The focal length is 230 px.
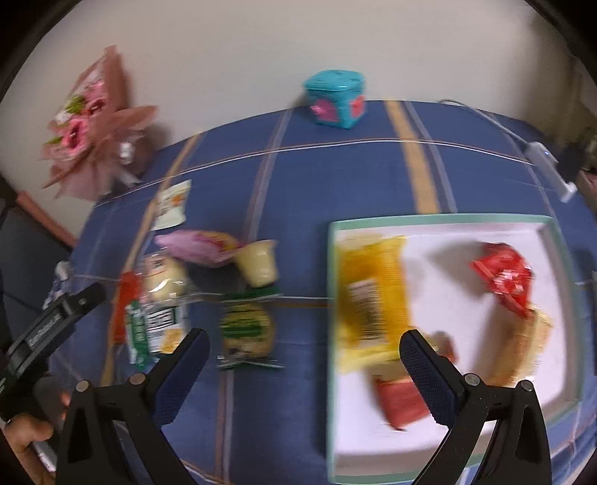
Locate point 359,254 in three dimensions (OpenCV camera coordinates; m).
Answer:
(0.044, -0.006, 0.175)

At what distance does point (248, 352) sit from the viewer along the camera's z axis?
0.607ft

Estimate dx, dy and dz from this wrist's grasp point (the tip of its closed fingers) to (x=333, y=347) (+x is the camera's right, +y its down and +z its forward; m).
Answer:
(0.022, 0.028, 0.035)

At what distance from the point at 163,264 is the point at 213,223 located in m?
0.091

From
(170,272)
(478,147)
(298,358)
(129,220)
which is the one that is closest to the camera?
(298,358)

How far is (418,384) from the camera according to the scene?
80 millimetres

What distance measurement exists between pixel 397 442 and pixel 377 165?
304 mm

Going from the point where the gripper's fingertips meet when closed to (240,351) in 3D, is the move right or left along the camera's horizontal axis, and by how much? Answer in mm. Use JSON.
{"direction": "left", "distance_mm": 56}

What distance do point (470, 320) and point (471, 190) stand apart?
0.533ft

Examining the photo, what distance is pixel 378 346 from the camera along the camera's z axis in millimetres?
142

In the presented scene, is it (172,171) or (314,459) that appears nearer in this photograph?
(314,459)

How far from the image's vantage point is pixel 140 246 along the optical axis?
0.311 m

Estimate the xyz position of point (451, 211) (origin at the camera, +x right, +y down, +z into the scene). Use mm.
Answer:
(168, -58, 215)

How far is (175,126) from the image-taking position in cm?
41.6

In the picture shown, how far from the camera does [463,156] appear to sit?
242 millimetres

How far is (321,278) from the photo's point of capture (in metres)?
0.219

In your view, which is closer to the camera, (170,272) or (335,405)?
(335,405)

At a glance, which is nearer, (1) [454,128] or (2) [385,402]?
(2) [385,402]

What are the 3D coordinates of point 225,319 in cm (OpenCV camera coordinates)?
(-7.2, 5.3, 20.2)

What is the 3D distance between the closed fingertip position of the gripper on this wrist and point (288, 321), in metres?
0.082

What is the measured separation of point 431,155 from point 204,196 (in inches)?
13.11

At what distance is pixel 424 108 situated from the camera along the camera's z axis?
309mm

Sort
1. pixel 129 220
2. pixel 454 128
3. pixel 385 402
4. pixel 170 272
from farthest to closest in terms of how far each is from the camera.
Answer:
1. pixel 129 220
2. pixel 454 128
3. pixel 170 272
4. pixel 385 402

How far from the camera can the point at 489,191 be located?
21.2cm

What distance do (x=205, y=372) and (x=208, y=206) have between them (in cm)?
22.1

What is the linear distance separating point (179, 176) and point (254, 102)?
0.211 metres

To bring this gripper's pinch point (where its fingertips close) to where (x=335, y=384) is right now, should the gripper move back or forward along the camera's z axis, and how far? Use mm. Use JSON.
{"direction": "forward", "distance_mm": 31}
